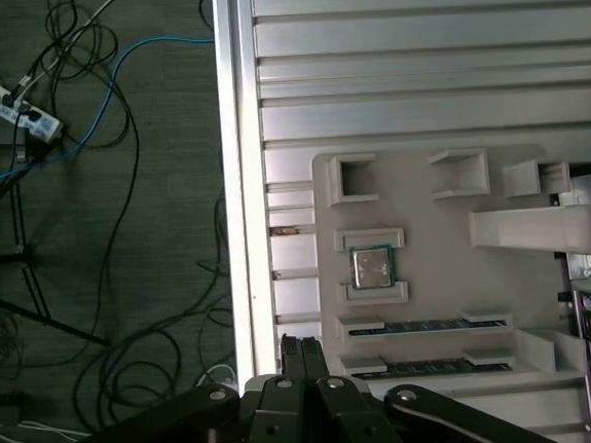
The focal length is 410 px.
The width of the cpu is 0.039 m.
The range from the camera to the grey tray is 0.367 m.
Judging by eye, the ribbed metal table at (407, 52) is 0.384 m from the camera.
